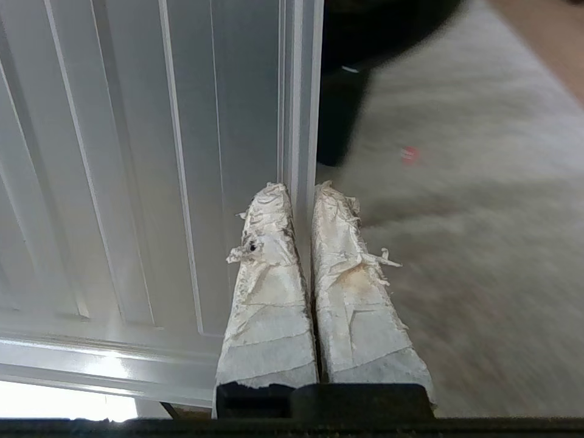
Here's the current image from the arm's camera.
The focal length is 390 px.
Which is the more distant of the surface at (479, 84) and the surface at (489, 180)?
The surface at (479, 84).

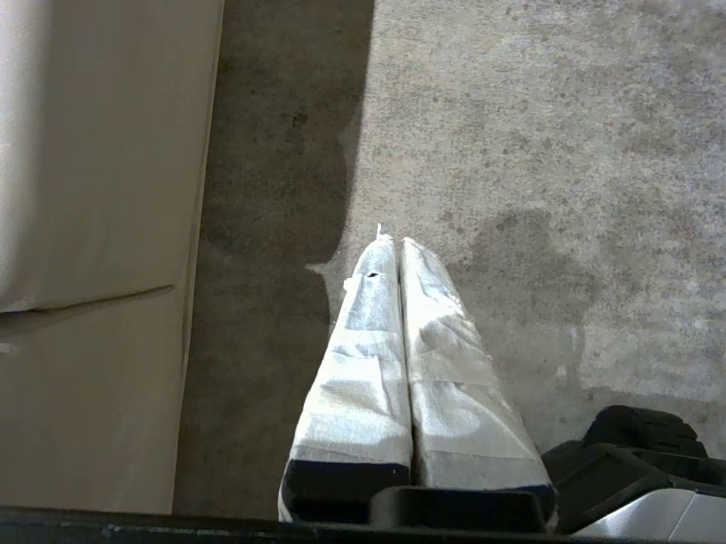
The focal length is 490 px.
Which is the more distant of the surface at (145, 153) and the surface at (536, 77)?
The surface at (536, 77).

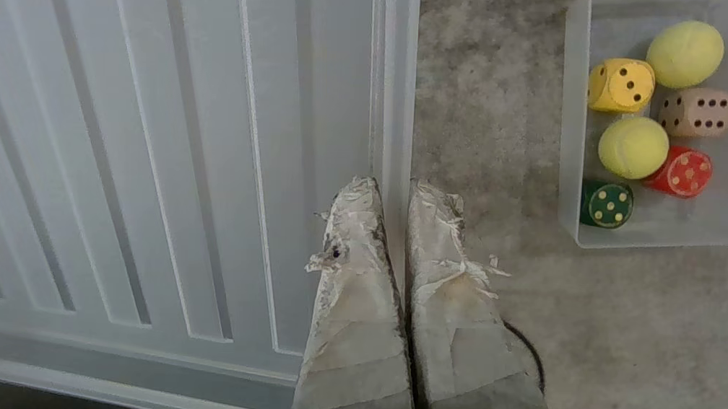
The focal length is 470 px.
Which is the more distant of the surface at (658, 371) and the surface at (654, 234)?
The surface at (658, 371).

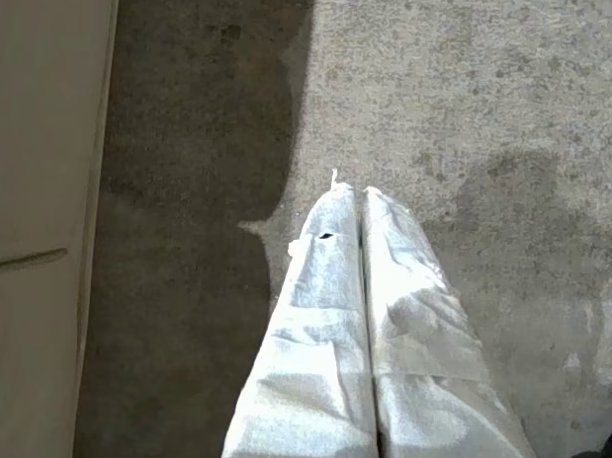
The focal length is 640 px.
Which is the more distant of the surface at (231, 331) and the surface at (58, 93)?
The surface at (231, 331).

